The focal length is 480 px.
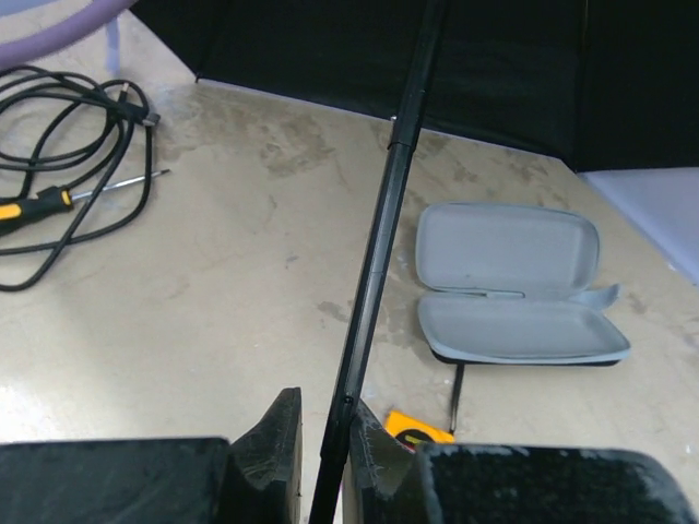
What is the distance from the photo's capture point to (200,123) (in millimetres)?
522

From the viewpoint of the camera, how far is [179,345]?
16.07 inches

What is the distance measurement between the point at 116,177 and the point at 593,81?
0.505m

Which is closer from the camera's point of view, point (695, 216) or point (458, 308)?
point (458, 308)

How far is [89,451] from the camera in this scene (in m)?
0.031

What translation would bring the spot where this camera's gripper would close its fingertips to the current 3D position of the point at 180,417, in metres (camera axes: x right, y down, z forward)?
(-0.131, 0.090, 0.236)

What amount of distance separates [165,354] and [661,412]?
17.60 inches

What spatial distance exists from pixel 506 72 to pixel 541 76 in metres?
0.038

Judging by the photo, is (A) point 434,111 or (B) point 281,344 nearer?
(B) point 281,344

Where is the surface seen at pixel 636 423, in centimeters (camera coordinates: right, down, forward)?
(25.5, 14.4, 42.8)

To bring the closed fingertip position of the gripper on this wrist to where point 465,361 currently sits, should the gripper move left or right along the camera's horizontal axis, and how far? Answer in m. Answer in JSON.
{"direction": "right", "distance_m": 0.106}

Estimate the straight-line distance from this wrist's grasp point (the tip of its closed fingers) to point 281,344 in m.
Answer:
0.282

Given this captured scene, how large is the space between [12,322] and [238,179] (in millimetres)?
246

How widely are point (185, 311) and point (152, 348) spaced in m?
0.043

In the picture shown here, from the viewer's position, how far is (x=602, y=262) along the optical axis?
0.503 metres

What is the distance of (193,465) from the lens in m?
0.034

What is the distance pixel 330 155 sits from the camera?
523 mm

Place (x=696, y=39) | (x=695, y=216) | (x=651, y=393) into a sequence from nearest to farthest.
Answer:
1. (x=696, y=39)
2. (x=651, y=393)
3. (x=695, y=216)

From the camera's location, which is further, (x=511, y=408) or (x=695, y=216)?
(x=695, y=216)

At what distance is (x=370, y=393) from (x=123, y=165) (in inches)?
13.44

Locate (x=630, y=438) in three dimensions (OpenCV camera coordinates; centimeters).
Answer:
(24.6, 15.5, 42.0)

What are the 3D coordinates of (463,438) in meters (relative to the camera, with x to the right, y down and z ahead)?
(0.096, 0.150, 0.403)

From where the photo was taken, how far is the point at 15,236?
43.3 cm

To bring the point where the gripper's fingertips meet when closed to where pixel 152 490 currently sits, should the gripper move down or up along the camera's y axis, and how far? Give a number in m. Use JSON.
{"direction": "up", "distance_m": 0.023}

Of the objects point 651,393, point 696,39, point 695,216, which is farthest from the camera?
point 695,216

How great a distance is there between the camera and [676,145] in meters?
0.465

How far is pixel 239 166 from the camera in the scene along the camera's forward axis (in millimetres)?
501
